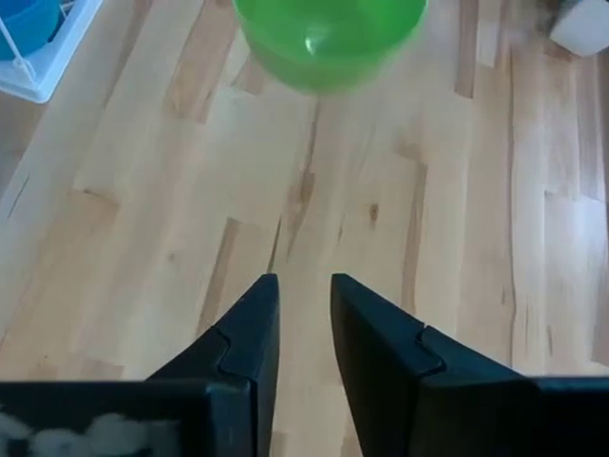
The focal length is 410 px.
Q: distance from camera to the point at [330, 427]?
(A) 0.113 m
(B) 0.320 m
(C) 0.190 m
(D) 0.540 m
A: B
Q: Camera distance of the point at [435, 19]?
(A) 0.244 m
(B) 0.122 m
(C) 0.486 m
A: C
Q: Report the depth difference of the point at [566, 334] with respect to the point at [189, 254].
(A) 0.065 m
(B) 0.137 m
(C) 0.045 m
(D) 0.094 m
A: A
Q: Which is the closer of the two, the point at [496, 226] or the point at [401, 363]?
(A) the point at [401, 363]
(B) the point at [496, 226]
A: A
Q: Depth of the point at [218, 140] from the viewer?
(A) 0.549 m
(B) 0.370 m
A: B
